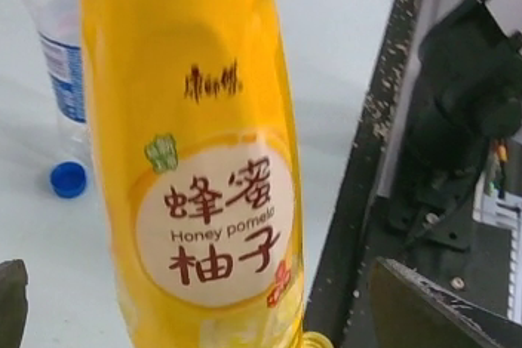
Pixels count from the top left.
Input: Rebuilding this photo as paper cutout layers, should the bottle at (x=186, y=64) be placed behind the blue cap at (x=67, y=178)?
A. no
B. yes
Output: A
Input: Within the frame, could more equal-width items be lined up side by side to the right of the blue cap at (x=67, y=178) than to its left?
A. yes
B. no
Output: A
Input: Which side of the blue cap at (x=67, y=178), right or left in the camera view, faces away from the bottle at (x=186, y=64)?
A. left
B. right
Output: A
